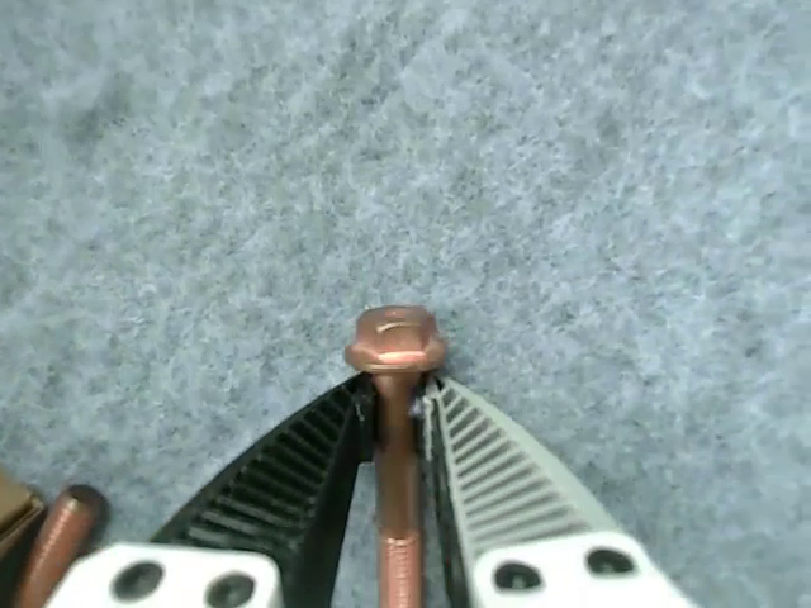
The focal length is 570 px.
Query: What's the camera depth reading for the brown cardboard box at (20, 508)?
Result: approximately 0.123 m
